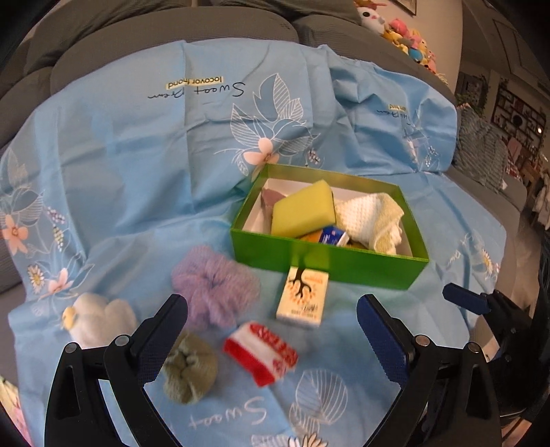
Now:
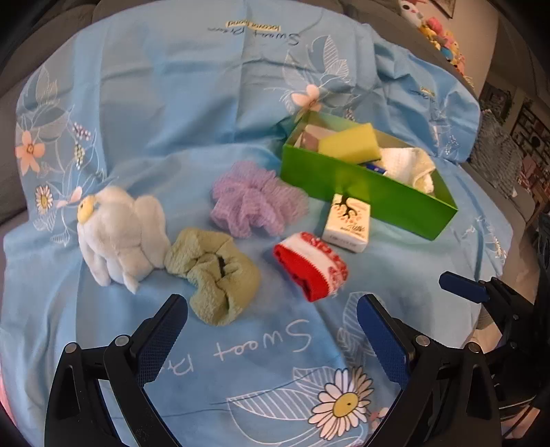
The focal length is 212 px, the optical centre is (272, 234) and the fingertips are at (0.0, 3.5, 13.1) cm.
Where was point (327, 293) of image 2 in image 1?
[273, 381]
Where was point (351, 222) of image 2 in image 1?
[303, 303]
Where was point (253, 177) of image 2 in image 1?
[206, 266]
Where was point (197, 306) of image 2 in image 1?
[168, 393]
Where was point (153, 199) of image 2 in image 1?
[121, 302]
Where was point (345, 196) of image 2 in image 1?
[301, 269]
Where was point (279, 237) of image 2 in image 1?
[232, 326]
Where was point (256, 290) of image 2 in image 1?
[215, 375]
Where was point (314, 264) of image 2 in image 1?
[259, 359]
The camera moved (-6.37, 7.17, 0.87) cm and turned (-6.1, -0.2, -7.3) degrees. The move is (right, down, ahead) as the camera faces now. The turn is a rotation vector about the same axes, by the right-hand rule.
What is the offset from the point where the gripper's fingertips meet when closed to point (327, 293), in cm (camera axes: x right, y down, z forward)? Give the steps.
In image 1: (273, 381)
Lens distortion: too large to triangulate
Estimated depth: about 17.9 cm
Right of the camera: about 4.8 cm
Down from the camera: about 5.2 cm
Offset = (right, down, depth) - fingertips = (4.8, 5.2, 17.9) - (0.0, 3.5, 13.1) = (4.8, 1.7, 4.8) cm
Between the fingers? no
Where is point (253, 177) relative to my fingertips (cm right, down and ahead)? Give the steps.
In image 1: (206, 266)
Lens distortion: small
Without the rotation = (206, 266) rotated by (6.1, 0.2, 7.3) degrees = (205, 235)
Parallax in y = 235 - 177 = 58 px
Pixels from centre = 235 - 234 = 1 px
Depth = (focal length * move down - pixels from centre * move ahead) / parallax = (212 * 7.17 - 1 * 0.87) / 58 = (1520.04 - 0.87) / 58 = 1519.17 / 58 = 26.2 cm
Right of the camera: about -2.4 cm
Down from the camera: about -7.2 cm
Offset = (right, down, depth) - fingertips = (-2.4, -7.2, 26.2) - (0.0, 3.5, 13.1) = (-2.4, -10.7, 13.1) cm
Between the fingers? no
